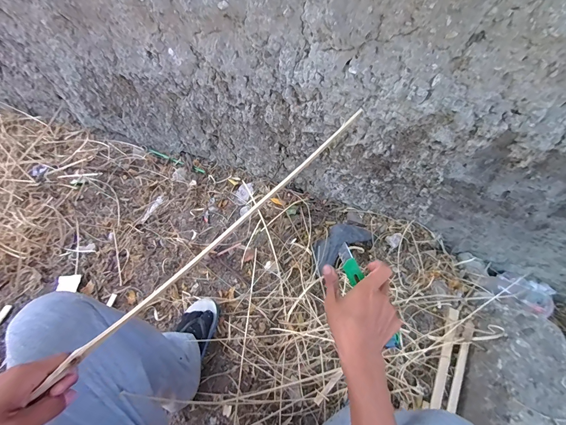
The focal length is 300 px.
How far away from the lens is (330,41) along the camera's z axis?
60.4cm

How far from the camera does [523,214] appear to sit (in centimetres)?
77.6

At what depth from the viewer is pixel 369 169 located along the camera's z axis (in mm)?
829

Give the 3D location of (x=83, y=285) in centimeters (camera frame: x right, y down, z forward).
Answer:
(-59.1, 21.6, 88.0)

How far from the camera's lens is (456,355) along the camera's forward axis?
0.757 m

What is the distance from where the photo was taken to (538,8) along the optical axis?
0.458 m

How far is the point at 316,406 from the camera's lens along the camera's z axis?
2.406 ft

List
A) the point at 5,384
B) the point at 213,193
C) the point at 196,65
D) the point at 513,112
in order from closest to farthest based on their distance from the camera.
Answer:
the point at 5,384
the point at 513,112
the point at 196,65
the point at 213,193

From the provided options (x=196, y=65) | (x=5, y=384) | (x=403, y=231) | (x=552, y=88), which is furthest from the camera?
(x=403, y=231)

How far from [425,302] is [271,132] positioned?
0.636 metres

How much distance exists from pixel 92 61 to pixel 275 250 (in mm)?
770

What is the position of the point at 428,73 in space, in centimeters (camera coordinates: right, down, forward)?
(28.3, -27.0, 57.8)

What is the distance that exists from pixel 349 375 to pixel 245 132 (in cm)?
68.9

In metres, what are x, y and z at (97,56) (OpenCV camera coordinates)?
(-0.525, -0.442, 0.841)

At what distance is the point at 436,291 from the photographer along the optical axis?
827 mm

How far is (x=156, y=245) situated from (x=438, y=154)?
852 mm

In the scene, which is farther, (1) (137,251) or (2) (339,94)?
(1) (137,251)

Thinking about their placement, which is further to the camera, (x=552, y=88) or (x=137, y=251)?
(x=137, y=251)

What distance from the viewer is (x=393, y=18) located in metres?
0.537

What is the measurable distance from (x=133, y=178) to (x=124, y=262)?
315mm

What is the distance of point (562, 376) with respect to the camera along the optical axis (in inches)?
26.60

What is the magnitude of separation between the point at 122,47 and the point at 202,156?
1.239ft

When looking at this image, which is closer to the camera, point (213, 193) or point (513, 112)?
point (513, 112)
